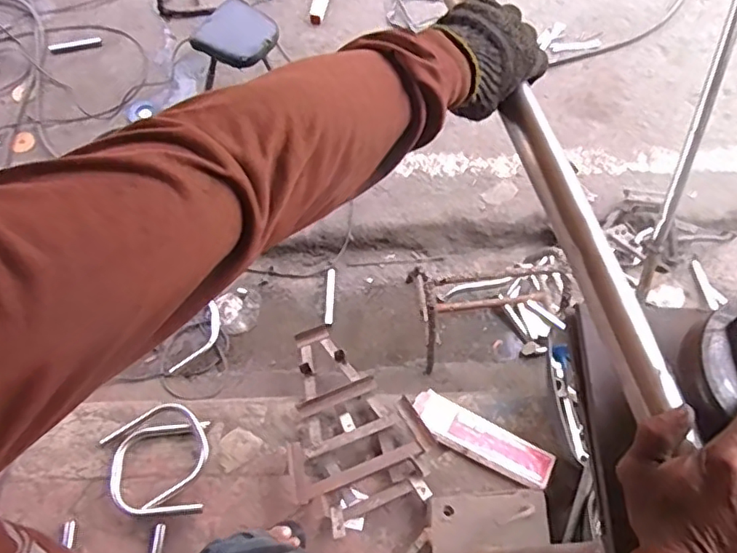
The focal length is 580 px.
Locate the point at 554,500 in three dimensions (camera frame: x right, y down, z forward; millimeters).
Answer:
(407, 492, 1269)

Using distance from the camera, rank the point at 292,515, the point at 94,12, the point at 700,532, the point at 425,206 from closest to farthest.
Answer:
1. the point at 700,532
2. the point at 292,515
3. the point at 425,206
4. the point at 94,12

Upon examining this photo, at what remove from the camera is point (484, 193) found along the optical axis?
5.763 feet

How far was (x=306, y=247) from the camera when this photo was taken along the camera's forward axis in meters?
1.684

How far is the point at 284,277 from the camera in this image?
1.691 meters

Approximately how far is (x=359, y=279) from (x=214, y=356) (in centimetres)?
45.8

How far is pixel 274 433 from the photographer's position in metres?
1.357

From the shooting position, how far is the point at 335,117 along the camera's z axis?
1.081 feet

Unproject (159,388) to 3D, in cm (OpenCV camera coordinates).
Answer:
(-55.0, 29.4, 152.5)

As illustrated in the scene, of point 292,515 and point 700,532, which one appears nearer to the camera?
point 700,532

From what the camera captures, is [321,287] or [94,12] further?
[94,12]

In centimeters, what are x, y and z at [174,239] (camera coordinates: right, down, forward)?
(-8.3, -1.6, 24.7)

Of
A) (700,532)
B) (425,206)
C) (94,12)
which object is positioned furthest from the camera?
(94,12)

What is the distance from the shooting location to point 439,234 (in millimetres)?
1712

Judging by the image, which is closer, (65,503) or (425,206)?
(65,503)

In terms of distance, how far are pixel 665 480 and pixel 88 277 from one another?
0.367m

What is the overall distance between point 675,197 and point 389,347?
86.8 cm

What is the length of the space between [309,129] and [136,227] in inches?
4.62

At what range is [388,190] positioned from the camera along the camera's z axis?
5.701 feet

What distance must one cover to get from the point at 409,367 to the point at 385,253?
1.134 ft

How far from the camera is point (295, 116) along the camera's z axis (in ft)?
1.010

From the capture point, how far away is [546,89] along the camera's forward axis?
184.9cm

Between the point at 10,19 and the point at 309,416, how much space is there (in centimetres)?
175.2
